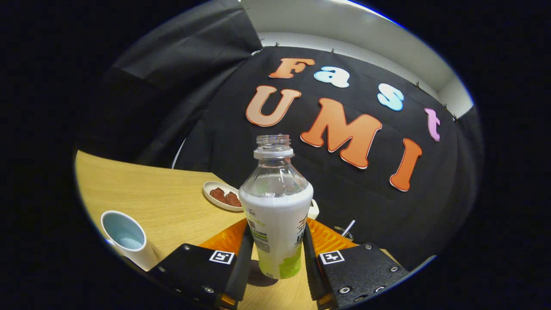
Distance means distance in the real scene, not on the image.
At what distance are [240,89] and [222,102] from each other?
0.16 meters

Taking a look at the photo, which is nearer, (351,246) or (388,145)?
(351,246)

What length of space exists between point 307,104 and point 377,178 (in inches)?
20.54

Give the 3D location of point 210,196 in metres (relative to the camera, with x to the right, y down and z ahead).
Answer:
(-0.222, 0.135, 0.406)

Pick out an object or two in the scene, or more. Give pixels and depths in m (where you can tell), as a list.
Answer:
- small white dish (221, 195): 0.474 m
- clear uncapped bottle (276, 215)
- white cup (125, 239)
- wooden table (171, 202): 0.291 m
- thin metal stick (348, 227): 0.393 m

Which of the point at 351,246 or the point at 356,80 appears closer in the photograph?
the point at 351,246

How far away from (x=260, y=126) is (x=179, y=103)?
0.60 meters

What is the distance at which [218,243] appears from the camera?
83mm

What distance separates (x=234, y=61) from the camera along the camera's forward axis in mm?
824

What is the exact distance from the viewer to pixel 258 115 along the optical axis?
0.74 meters

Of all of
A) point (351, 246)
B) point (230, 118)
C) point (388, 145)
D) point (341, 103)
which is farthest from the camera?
point (230, 118)

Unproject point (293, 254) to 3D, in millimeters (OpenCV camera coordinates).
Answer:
(14, 103, 106)

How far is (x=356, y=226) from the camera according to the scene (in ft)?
1.62

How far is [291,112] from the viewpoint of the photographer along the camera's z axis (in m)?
0.67

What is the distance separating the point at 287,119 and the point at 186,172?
0.57 m

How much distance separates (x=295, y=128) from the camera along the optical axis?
25.34 inches

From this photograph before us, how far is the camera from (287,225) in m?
0.09

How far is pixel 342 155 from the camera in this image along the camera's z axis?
55.7 cm
